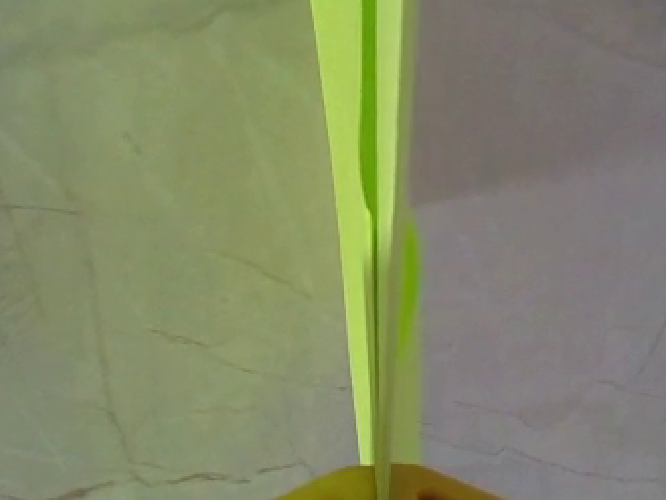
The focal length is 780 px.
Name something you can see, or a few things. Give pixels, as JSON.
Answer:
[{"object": "narrow lime paper plane", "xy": [354, 78]}]

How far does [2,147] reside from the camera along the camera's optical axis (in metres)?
0.114

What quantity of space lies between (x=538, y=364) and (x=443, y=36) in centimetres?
9.0

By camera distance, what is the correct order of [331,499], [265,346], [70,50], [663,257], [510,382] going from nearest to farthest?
[331,499], [70,50], [265,346], [510,382], [663,257]

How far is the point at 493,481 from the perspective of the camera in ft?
0.657

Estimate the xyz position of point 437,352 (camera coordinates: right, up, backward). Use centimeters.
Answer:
(2.4, -2.3, -17.5)

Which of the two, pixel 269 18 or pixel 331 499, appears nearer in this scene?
pixel 331 499

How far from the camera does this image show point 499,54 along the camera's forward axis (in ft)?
0.527

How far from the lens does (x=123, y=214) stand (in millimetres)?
127

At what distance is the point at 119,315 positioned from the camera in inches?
5.19

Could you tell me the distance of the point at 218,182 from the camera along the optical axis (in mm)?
134

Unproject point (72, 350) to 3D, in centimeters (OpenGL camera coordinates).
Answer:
(-4.2, -1.6, -12.9)

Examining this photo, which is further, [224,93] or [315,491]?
[224,93]

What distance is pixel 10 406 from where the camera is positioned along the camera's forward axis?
0.126 meters

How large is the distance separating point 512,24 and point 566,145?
34mm

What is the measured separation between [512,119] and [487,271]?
3.5 cm

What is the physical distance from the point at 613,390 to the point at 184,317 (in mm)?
137

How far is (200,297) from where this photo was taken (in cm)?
13.9
